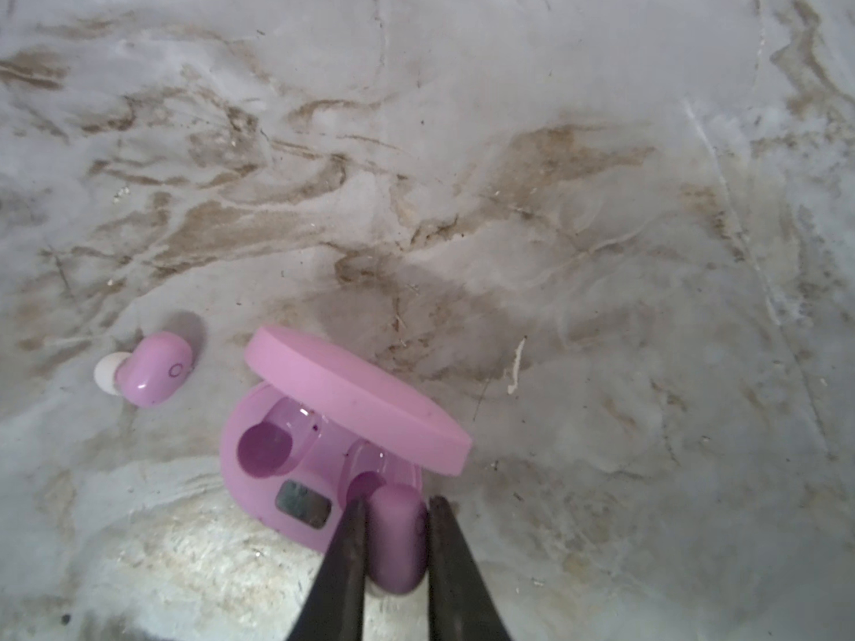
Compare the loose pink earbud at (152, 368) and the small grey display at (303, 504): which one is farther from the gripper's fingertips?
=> the loose pink earbud
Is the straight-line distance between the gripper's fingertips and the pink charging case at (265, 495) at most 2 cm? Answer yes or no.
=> no
